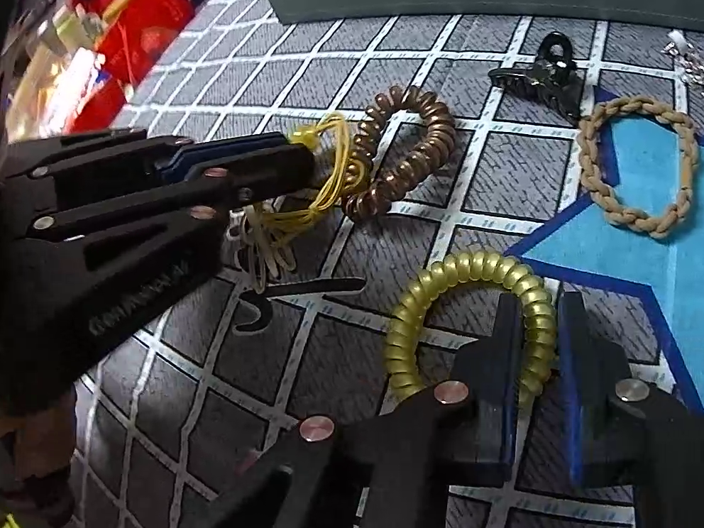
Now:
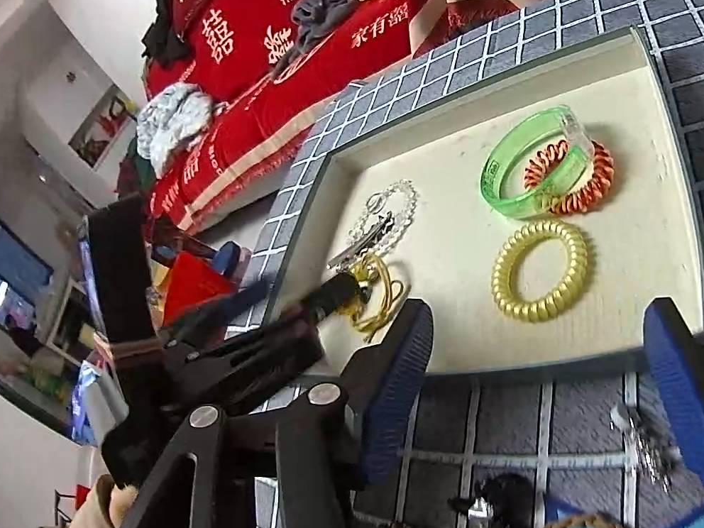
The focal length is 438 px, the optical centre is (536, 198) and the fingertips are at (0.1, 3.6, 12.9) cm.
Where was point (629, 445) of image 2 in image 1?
[678, 67]
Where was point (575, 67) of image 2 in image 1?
out of view
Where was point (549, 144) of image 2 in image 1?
out of view
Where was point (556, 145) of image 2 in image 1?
out of view
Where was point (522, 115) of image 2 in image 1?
out of view
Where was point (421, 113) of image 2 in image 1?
out of view
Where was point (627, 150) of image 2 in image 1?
out of view
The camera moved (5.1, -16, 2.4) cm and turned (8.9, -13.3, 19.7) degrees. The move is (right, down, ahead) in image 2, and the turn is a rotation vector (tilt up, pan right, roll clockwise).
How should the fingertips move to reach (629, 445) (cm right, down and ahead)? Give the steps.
Match in image 1: (678, 67)
Lens distortion: too large to triangulate
Depth ≈ 15.7 cm
Right of the camera ≈ 3.8 cm
Down from the camera ≈ 10.2 cm
From the fingertips = (right, down, depth) − fingertips = (3.8, 10.2, 15.7) − (0.1, 3.6, 12.9) = (3.7, 6.6, 2.8) cm
Would the fingertips close on that exact spot? no
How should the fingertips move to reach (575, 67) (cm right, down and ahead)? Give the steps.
Match in image 1: out of view, so can't triangulate
Depth ≈ 29.8 cm
Right of the camera ≈ 2.8 cm
Down from the camera ≈ -9.2 cm
From the fingertips = (right, down, depth) − fingertips = (2.8, -9.2, 29.8) − (0.1, 3.6, 12.9) = (2.7, -12.8, 16.9) cm
Would the fingertips close on that exact spot? no
